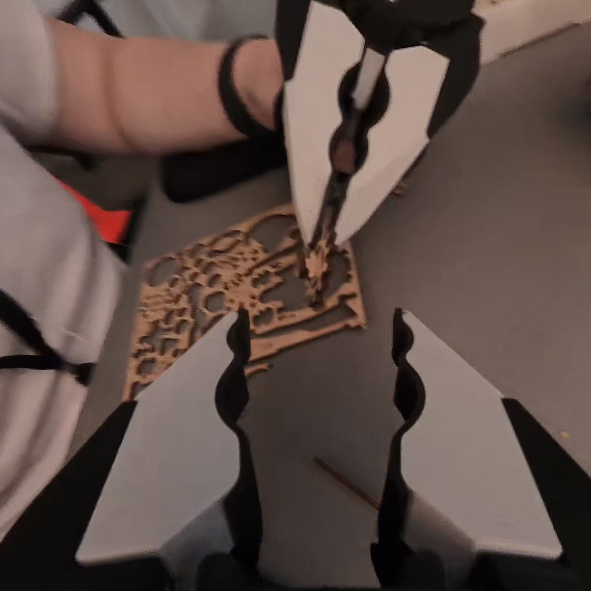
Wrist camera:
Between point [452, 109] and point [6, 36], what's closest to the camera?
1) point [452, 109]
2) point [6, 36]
1)
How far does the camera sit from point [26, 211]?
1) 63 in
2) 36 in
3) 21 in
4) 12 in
4)
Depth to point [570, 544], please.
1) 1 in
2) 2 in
2)
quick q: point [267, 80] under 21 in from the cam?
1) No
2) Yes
2)
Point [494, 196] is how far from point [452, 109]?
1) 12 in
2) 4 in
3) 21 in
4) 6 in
2)
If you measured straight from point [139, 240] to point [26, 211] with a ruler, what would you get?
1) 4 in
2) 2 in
1)
